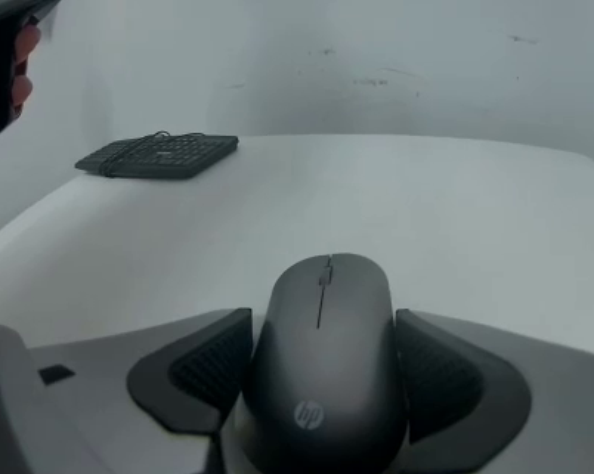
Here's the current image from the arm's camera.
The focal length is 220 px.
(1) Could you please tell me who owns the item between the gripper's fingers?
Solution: Sorry, the photo can't tell me that.
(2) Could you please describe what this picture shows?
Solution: A gripper holds a dark computer mouse above a white surface, with a black keyboard wrapped in its cable further back and part of a hand at the upper left edge.
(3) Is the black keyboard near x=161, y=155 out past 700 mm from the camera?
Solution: No.
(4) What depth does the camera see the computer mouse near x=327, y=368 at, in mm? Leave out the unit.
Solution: 74
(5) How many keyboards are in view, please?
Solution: Just one.
